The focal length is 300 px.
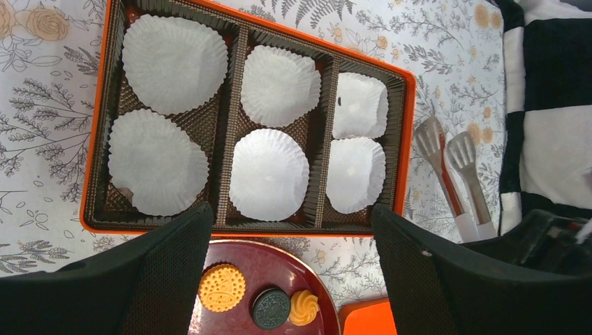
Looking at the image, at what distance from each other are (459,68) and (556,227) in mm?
315

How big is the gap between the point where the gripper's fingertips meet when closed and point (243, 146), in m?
0.18

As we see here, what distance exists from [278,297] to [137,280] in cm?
28.0

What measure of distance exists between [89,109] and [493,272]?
313 millimetres

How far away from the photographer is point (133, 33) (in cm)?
26.4

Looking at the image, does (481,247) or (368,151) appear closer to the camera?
(481,247)

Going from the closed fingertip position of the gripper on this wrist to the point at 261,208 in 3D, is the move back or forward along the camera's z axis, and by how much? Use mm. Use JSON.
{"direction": "forward", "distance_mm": 174}

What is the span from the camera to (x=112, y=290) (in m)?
0.07

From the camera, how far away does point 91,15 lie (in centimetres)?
26.3

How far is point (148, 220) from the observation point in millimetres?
257

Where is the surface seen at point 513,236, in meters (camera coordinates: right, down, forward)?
(0.207, 0.063, 0.284)

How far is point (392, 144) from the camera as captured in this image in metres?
0.38

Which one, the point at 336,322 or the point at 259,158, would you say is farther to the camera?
the point at 336,322

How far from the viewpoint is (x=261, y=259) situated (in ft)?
1.10

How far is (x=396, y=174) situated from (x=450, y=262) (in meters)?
0.30

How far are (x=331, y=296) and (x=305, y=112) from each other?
216 millimetres

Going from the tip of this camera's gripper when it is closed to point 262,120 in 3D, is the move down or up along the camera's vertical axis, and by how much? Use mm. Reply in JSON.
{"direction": "up", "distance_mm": 72}

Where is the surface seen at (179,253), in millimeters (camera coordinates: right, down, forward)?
(-42, 29, 106)

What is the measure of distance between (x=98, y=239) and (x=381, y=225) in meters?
0.26

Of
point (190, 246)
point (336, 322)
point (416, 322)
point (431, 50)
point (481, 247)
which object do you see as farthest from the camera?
point (431, 50)

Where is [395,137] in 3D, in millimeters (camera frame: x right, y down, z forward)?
(122, -41, 374)

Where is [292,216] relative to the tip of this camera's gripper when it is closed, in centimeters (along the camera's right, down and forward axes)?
(-0.4, 3.3, 19.0)

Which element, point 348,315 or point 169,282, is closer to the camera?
point 169,282

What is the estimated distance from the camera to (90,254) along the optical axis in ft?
0.88

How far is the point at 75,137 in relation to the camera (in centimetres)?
26.1

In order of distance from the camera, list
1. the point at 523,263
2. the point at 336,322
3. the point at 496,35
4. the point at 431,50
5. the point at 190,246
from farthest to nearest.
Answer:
the point at 496,35, the point at 431,50, the point at 336,322, the point at 523,263, the point at 190,246

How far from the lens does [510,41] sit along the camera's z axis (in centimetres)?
52.6
